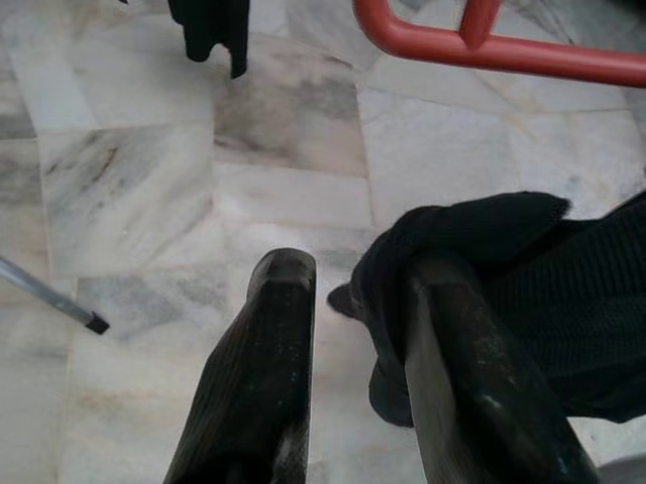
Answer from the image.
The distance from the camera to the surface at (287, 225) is 779 mm.
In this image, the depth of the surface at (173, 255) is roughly 742 mm.
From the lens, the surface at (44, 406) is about 642 mm away.
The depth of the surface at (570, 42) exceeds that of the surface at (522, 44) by 890 mm.
